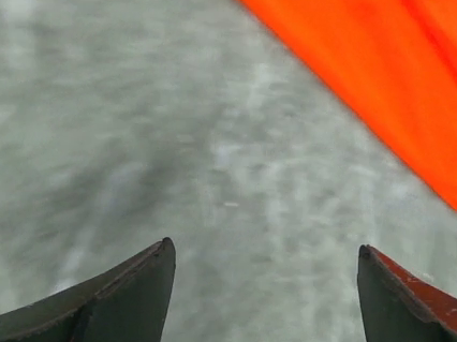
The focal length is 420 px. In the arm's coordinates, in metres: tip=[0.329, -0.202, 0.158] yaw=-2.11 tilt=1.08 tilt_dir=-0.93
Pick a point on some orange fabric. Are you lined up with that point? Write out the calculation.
Orange fabric: at (386, 20)
Going straight down, the gripper lands at: (145, 242)
Gap right in the picture ≈ 0.217 m
Gap up in the picture ≈ 0.209 m
Picture right, in the arm's axes = (cos(yaw), sin(yaw)) = (cos(-2.11), sin(-2.11)) = (-0.513, -0.858)
Picture up, in the arm's axes = (-sin(yaw), cos(yaw)) = (0.858, -0.513)
Move = gap right × picture right + gap up × picture up = 0.217 × (-0.513, -0.858) + 0.209 × (0.858, -0.513) = (0.068, -0.293) m
Goal = tip + move = (0.329, -0.202) + (0.068, -0.293) = (0.397, -0.495) m
Length of the move = √(0.068² + (-0.293)²) = 0.301 m
Lined up (within 0.02 m)? 0.301 ≥ 0.02, so no
